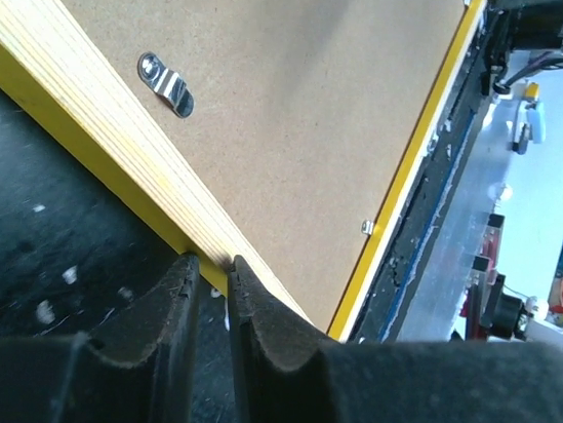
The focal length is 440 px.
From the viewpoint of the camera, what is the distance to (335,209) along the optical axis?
0.239 meters

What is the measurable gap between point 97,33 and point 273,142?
8.6 centimetres

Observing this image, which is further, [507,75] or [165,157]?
[507,75]

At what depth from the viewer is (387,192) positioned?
307 millimetres

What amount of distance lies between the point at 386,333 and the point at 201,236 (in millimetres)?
346

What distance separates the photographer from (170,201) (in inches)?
4.80

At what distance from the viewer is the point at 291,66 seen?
17.4 centimetres

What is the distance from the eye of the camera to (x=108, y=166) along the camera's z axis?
10.7 cm

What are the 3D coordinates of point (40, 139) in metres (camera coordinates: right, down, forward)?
(-0.058, -0.018, 0.100)

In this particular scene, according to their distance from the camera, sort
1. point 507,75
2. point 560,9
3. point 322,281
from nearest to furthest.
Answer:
point 322,281
point 560,9
point 507,75

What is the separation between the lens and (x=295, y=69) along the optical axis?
0.177 meters

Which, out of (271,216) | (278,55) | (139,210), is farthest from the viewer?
(271,216)

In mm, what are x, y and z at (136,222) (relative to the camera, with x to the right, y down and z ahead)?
(-45, 3, 133)

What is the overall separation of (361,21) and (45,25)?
170 millimetres

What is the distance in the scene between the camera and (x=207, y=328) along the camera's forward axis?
0.180 meters

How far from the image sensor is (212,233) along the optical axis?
0.141 m

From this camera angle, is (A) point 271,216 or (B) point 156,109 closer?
(B) point 156,109

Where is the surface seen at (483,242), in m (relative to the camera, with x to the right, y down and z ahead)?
(0.423, 0.066, 1.006)

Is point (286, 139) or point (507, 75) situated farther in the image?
point (507, 75)

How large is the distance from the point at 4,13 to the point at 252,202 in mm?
112

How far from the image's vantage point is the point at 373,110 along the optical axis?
0.256 m

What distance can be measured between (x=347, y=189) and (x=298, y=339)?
17.5 cm

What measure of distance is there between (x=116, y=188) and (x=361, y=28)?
15.6 cm
